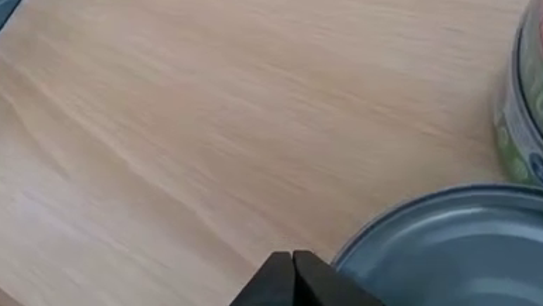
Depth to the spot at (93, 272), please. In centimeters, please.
30.8 centimeters

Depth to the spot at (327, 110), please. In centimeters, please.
31.5 centimeters

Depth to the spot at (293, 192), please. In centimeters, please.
29.9 centimeters

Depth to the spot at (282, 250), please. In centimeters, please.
28.7 centimeters

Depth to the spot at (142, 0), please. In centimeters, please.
39.0 centimeters

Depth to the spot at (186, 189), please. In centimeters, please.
31.7 centimeters

